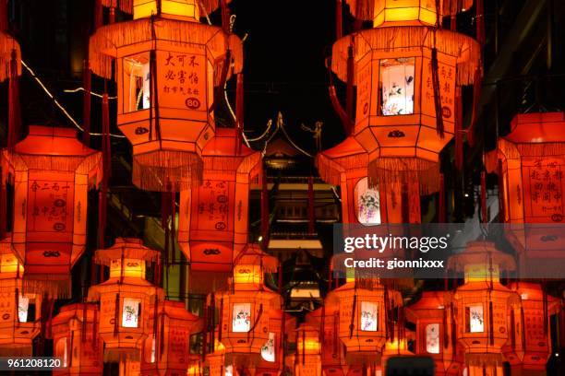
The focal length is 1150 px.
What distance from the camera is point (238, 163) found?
354 inches

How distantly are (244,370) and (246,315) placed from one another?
246cm

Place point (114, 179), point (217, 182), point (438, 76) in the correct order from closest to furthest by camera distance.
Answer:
point (438, 76) → point (217, 182) → point (114, 179)

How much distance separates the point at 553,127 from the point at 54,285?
407 cm

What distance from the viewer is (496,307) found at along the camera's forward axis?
1171cm

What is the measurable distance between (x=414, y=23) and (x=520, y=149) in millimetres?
1791

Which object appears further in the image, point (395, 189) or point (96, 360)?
point (96, 360)

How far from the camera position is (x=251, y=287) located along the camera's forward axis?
12664 mm

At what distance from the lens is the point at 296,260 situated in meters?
20.6

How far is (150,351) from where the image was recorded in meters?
14.2

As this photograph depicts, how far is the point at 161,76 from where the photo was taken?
7.15 metres

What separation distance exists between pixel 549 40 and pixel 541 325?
10.5 ft

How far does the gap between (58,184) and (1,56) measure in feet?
5.35

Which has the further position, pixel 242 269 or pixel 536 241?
pixel 242 269

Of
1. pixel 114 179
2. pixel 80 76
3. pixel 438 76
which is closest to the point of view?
pixel 438 76

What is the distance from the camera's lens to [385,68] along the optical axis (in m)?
7.18

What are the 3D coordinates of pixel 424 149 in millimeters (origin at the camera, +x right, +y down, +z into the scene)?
(882, -238, 7141)

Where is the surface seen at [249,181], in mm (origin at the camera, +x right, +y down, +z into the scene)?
(-261, -55, 9148)

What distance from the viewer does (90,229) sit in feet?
64.7

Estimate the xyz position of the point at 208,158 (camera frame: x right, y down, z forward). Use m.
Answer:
(-0.59, -0.24, 9.06)

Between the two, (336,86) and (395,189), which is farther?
(336,86)

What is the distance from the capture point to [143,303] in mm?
12359

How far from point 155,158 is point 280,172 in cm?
797
